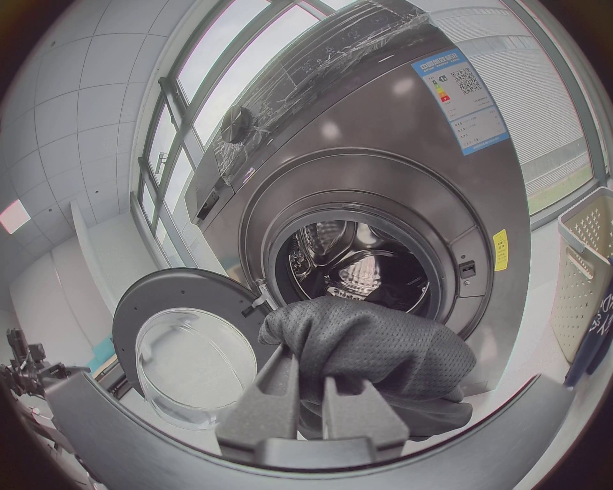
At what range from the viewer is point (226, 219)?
31.6 centimetres

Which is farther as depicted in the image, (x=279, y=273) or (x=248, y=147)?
(x=279, y=273)

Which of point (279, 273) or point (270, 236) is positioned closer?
point (270, 236)

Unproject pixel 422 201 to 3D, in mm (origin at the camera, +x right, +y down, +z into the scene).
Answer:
(130, -49, 160)

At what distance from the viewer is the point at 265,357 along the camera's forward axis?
0.343 metres

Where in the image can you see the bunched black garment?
(376, 351)

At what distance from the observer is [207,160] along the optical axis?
27.4 centimetres

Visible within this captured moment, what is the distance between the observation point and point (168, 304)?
0.275 m

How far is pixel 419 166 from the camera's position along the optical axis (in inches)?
5.63

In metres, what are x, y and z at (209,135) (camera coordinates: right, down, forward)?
(-0.865, -0.979, 1.184)

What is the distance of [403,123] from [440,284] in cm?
20.2

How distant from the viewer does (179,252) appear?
2.234 m

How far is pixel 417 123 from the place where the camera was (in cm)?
12.3

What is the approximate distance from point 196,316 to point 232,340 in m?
0.092

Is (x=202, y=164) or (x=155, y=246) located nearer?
(x=202, y=164)

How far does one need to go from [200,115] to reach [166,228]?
184.8 centimetres

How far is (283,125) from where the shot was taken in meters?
0.181

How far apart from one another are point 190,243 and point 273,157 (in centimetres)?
253.4
